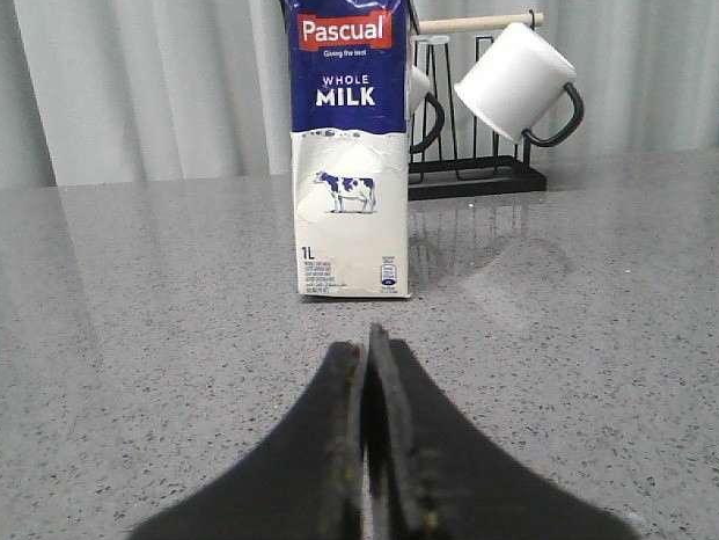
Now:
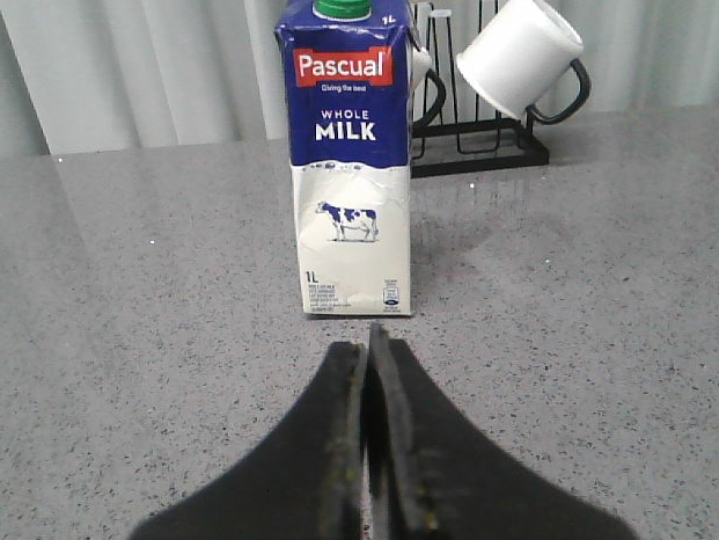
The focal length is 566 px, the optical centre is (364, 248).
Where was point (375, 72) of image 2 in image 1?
[375, 35]
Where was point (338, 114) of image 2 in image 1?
[339, 79]
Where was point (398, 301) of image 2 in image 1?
[396, 281]
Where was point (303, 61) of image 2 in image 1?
[307, 27]
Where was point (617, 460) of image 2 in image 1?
[627, 410]
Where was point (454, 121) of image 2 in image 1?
[453, 157]
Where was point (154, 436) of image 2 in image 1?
[134, 393]
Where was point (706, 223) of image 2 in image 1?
[706, 230]
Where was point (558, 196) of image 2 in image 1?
[557, 212]
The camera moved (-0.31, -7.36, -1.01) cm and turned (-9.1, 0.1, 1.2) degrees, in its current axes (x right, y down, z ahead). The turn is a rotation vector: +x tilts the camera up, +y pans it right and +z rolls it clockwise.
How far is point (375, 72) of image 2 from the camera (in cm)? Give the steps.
Match in image 1: (375, 35)
Lens distortion: small
With the camera's turn undone = (375, 35) rotated by (9.1, -0.1, -1.2) degrees = (369, -75)
Parallax in y = -75 - 72 = -147 px
Pixels from centre = -75 - 248 = -323 px
Depth = (focal length × move down - pixels from centre × move ahead) / parallax = (566 × (-7.36) - (-323) × (-1.01)) / (-147) = (-4165.76 - 326.23) / (-147) = -4491.99 / (-147) = 30.6 cm
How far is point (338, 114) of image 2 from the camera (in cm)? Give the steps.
Match in image 1: (339, 79)
Lens distortion: small
With the camera's turn undone = (339, 79) rotated by (9.1, -0.1, -1.2) degrees = (332, -24)
Parallax in y = -24 - 114 = -138 px
Pixels from centre = -24 - 248 = -272 px
Depth = (focal length × move down - pixels from centre × move ahead) / parallax = (566 × (-7.36) - (-272) × (-1.01)) / (-138) = (-4165.76 - 274.72) / (-138) = -4440.48 / (-138) = 32.2 cm
